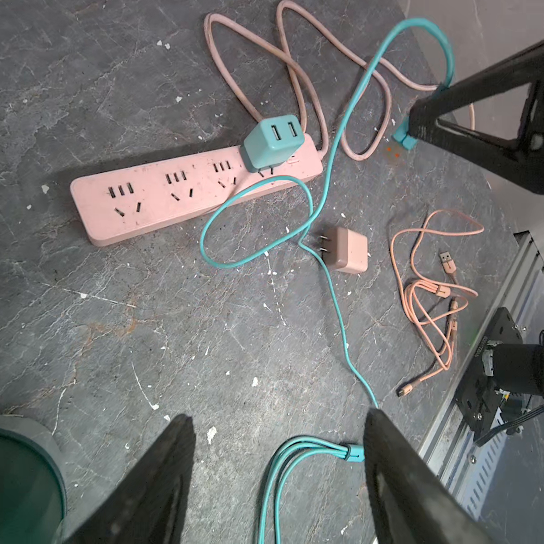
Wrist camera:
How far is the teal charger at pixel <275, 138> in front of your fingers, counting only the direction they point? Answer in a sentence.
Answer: Moving straight along its axis, the tool tip reaches the level of the teal charger at pixel <275, 138> after 19.7 centimetres.
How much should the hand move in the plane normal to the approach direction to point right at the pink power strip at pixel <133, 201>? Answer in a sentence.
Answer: The in-plane displacement from the gripper axis to the pink power strip at pixel <133, 201> amounts to 10.7 centimetres left and 2.3 centimetres up.
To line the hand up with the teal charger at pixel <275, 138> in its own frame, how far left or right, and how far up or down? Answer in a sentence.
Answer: To line the gripper up with the teal charger at pixel <275, 138> in its own frame, it should move 0.2 centimetres left and 5.9 centimetres up.
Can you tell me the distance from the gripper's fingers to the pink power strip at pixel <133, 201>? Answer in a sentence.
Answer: From the fingertips, the distance to the pink power strip at pixel <133, 201> comes to 19.0 centimetres.
